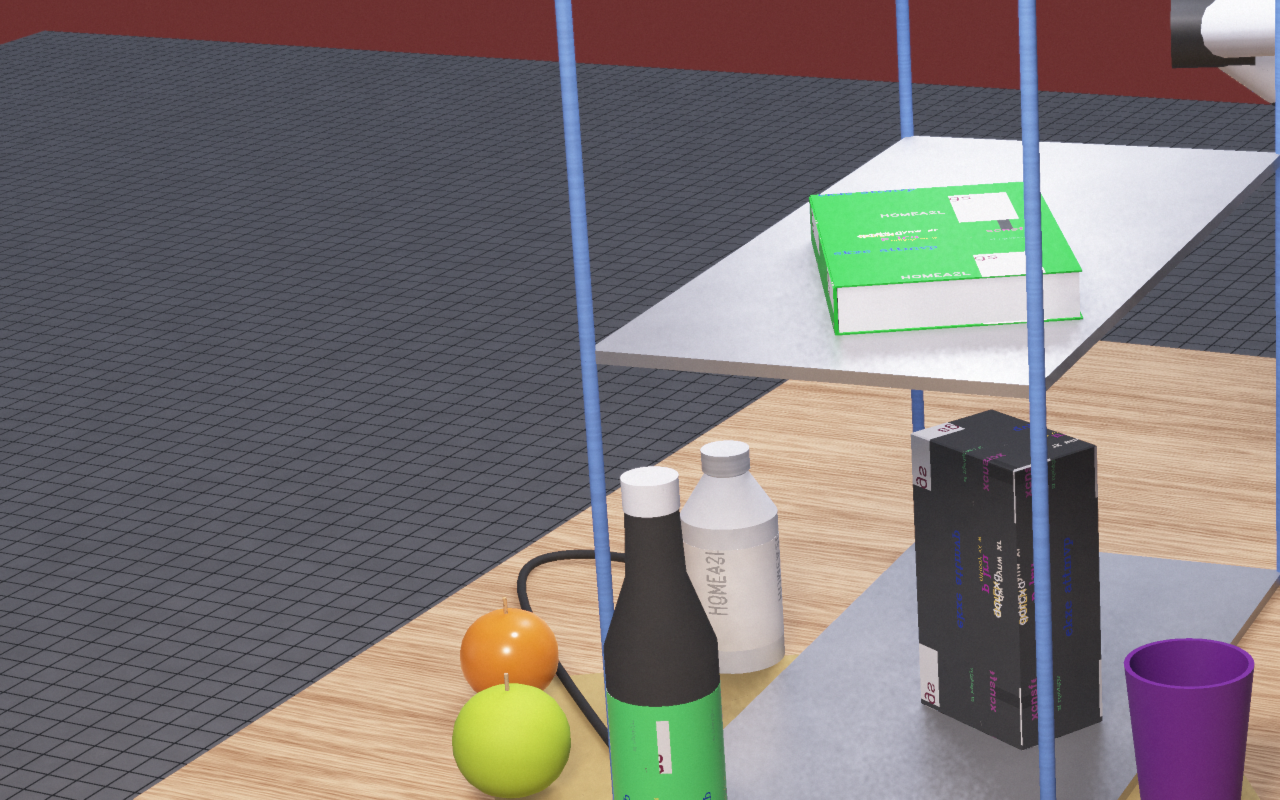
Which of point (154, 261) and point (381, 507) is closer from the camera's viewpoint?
point (381, 507)

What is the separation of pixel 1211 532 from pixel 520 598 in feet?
1.54

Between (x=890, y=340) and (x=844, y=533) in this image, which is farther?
(x=844, y=533)

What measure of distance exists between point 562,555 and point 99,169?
4471 mm

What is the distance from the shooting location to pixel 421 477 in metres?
4.59

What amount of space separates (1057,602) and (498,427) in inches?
117.51

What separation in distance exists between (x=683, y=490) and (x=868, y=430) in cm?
17.8

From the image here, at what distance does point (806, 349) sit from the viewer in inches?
65.77

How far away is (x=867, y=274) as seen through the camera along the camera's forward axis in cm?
169.9

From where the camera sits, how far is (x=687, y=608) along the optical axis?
1.67m

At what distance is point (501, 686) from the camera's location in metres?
1.84

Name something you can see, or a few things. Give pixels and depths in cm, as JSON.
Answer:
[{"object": "box", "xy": [997, 576], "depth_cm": 182.4}]

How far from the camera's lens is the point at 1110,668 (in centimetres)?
194.8

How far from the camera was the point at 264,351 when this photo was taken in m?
5.23

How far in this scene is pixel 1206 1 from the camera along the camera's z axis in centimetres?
231.7

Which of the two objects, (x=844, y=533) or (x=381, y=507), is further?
(x=381, y=507)

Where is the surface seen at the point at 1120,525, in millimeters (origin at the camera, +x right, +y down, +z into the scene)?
(328, 86, 2203)

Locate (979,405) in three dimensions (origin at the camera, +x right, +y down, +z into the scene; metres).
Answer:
(0.260, 0.004, 2.466)
